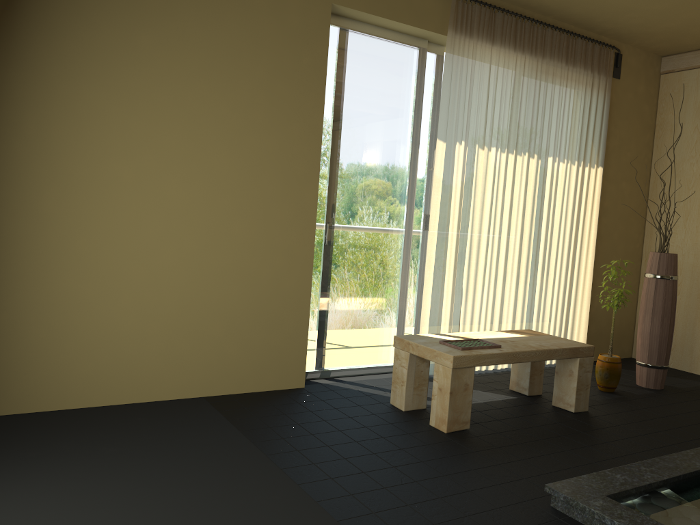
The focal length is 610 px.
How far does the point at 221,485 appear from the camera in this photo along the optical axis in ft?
7.61

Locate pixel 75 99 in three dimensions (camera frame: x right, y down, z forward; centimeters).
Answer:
(-132, -74, 292)

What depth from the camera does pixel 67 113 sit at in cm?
291

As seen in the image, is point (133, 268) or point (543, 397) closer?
point (133, 268)

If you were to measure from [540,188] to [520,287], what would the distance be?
768 mm

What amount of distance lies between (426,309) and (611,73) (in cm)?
255

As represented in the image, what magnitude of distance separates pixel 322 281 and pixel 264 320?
21.3 inches

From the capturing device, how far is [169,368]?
3273 millimetres

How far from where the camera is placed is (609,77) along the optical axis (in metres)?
4.89

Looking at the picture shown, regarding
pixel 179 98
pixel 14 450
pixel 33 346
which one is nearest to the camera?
pixel 14 450

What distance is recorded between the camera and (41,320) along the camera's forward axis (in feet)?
9.60

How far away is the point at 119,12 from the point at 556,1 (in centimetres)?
291

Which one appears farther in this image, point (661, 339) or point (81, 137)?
point (661, 339)

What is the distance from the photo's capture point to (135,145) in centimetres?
308

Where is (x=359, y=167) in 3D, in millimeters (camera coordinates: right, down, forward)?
(65, -562, 3983)

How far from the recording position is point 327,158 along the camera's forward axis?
3.85m

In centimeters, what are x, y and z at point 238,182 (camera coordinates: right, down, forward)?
(-62, -40, 338)

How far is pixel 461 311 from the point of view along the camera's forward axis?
4.29 m

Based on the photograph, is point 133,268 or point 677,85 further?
point 677,85

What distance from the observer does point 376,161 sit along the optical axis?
13.3 feet

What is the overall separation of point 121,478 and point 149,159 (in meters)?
1.58

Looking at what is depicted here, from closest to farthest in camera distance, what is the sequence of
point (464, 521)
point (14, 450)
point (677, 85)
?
point (464, 521) < point (14, 450) < point (677, 85)

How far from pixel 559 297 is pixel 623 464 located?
6.83 feet
